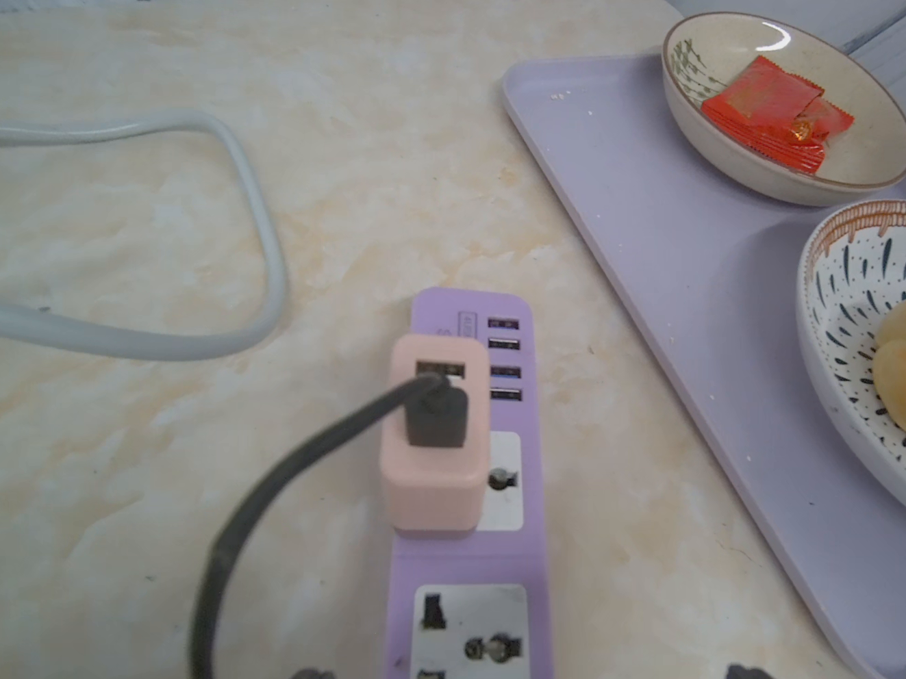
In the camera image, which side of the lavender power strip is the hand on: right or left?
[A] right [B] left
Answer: A
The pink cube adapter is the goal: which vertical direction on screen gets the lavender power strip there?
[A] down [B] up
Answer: B
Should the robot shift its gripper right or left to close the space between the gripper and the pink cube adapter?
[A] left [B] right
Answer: A
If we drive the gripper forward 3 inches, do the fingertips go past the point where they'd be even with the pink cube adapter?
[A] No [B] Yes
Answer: B
